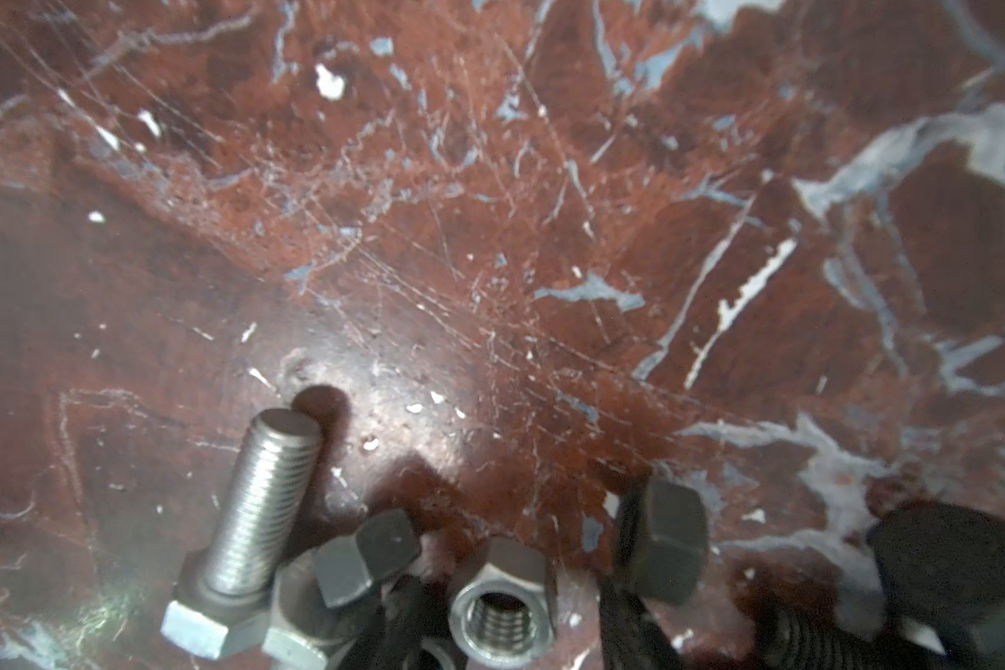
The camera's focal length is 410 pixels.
Would pulling the silver nut located at (494, 617) toward the silver bolt located at (283, 439) mean dragging it to the right in the image? no
If the camera rolled a full turn around its lens axis, which side of the image would the silver bolt located at (283, 439) be on, right or left? left
